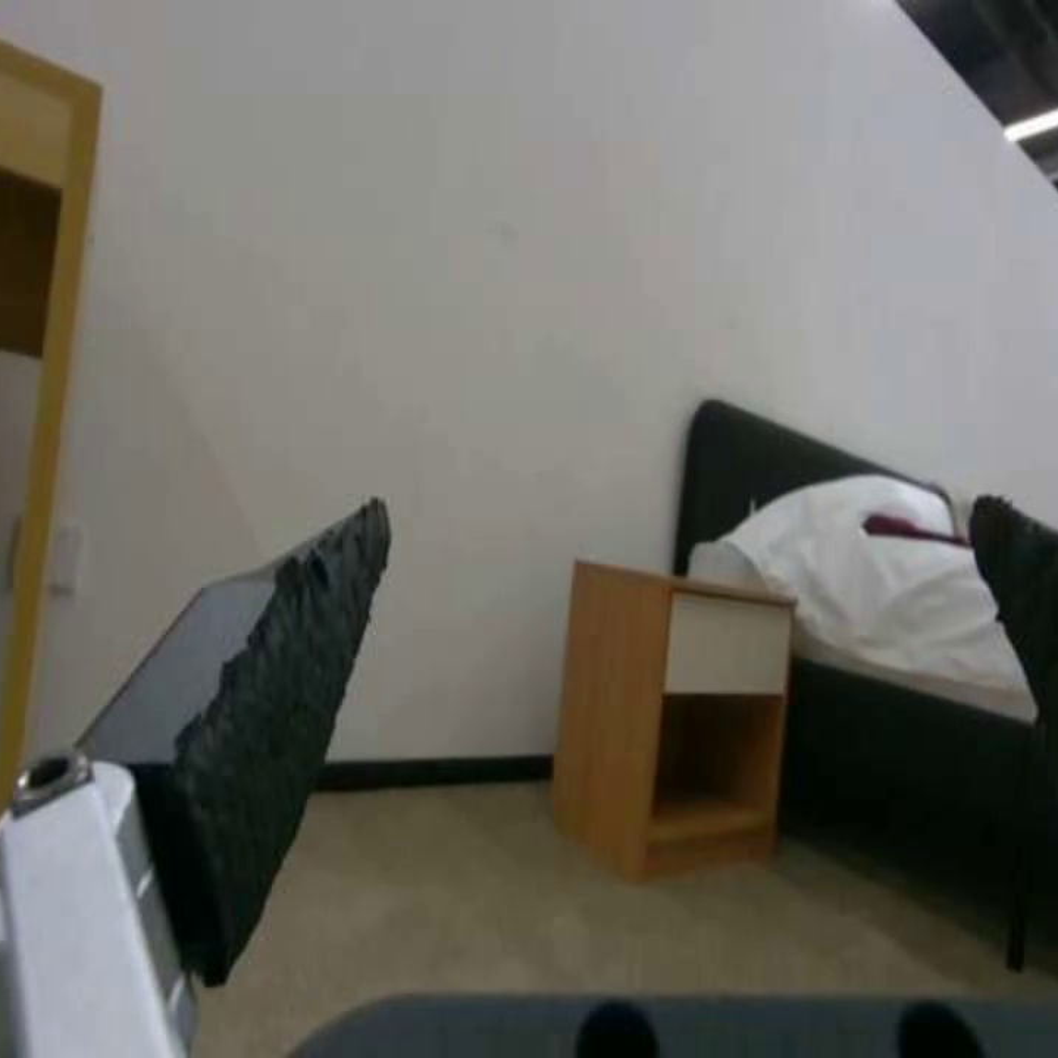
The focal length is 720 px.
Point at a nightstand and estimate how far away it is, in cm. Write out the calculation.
Location: (685, 776)
Opposite edges: (559, 716), (782, 734)
Apparent span = sqrt((782 - 559)^2 + (734 - 716)^2) = 224 px
True span ≈ 49.0 cm
Depth = focal length * true span / apparent span = 720 * 49.0 / 224 = 157.5 cm
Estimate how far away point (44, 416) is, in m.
0.801
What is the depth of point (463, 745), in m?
1.695
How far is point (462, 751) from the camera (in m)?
1.691
